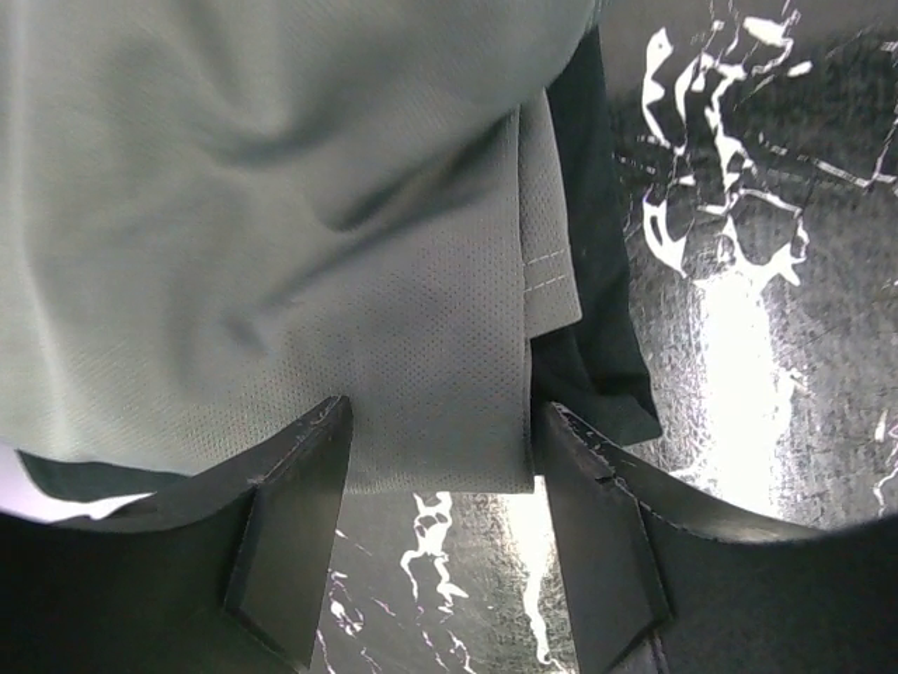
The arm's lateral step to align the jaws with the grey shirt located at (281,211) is 1.8 inches to the left.
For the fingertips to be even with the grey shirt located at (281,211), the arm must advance 1.7 inches.
